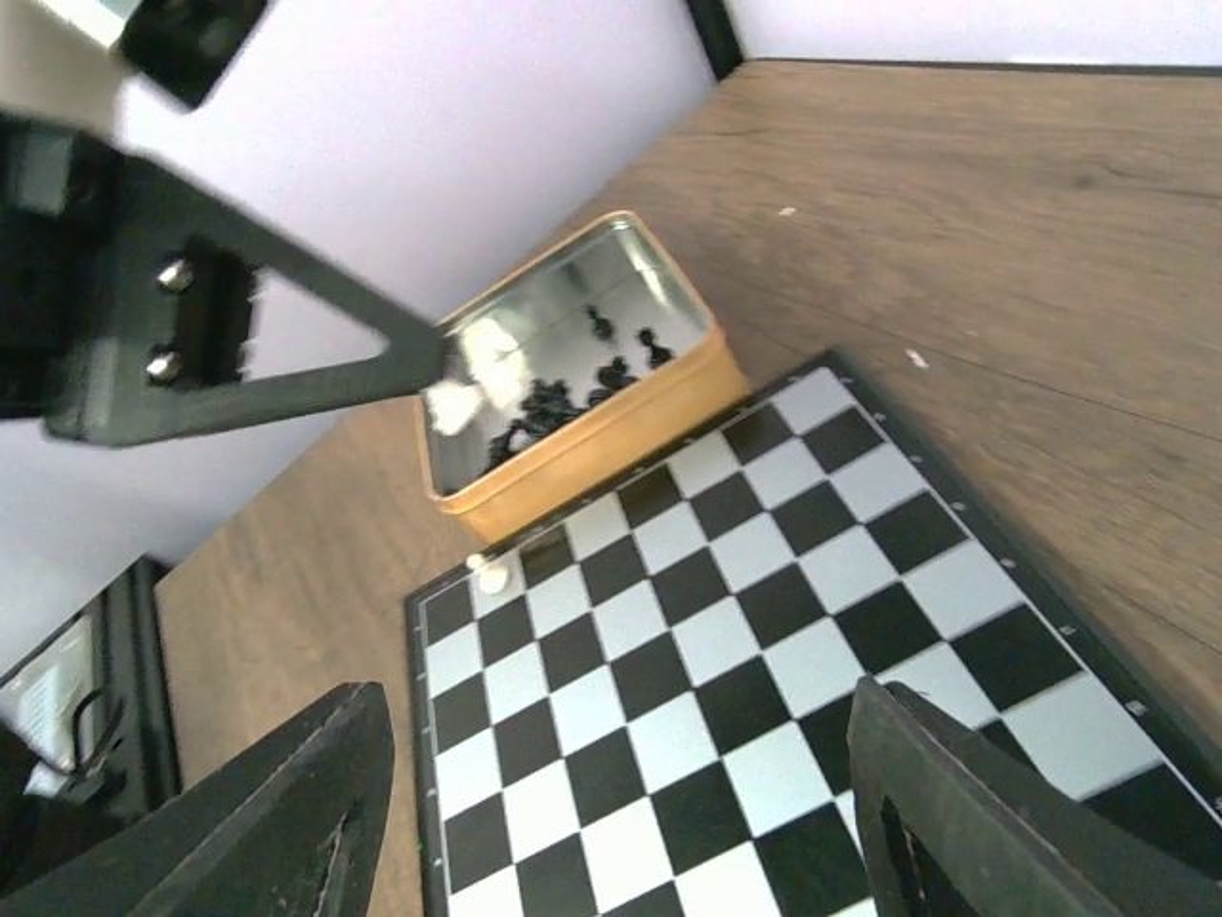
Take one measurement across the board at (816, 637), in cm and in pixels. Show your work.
True span ~ 30.5 cm
Edge pixels: (410, 678), (1085, 610)
Apparent span = sqrt((1085 - 410)**2 + (678 - 610)**2) = 678 px
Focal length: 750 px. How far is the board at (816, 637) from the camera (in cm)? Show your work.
Distance = focal length * true span / apparent span = 750 * 30.5 / 678 = 33.7 cm
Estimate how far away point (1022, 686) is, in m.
0.252
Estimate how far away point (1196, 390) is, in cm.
30.4
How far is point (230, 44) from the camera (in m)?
0.194
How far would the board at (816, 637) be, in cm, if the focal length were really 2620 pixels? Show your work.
Distance = focal length * true span / apparent span = 2620 * 30.5 / 678 = 117.9 cm
